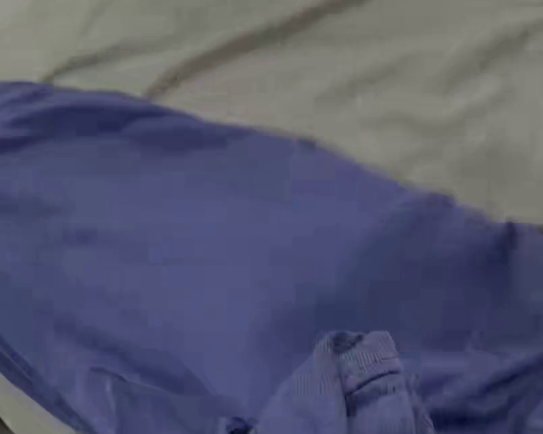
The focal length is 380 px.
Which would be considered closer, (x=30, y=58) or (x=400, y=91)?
(x=400, y=91)

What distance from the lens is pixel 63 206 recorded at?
230 mm

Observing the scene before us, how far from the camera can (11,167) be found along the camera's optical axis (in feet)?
0.837

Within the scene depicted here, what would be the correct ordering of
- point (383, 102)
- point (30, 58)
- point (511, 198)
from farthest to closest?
point (30, 58), point (383, 102), point (511, 198)

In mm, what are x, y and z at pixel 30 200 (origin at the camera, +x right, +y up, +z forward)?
(-169, 16, 237)

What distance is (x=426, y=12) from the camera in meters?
0.258

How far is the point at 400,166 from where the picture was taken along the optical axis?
0.683ft

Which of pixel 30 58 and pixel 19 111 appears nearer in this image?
pixel 19 111

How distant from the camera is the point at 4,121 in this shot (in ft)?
0.861

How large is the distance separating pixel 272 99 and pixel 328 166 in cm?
6.1

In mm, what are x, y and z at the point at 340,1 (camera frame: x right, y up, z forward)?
(51, 171, 272)

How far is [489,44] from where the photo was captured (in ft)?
0.779

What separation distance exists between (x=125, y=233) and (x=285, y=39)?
17.3 centimetres

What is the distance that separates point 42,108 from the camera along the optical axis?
26.0 centimetres

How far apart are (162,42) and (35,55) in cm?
15.5

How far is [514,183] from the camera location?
0.192 meters

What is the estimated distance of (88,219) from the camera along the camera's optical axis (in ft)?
0.727

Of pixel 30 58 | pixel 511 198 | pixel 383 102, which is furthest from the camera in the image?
pixel 30 58

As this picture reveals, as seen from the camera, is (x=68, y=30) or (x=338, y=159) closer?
(x=338, y=159)

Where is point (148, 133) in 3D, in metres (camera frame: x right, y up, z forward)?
(-0.080, 0.055, 0.241)

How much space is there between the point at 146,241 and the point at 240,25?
180 millimetres

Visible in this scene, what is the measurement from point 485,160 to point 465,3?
0.523ft

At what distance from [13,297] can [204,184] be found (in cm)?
14.4
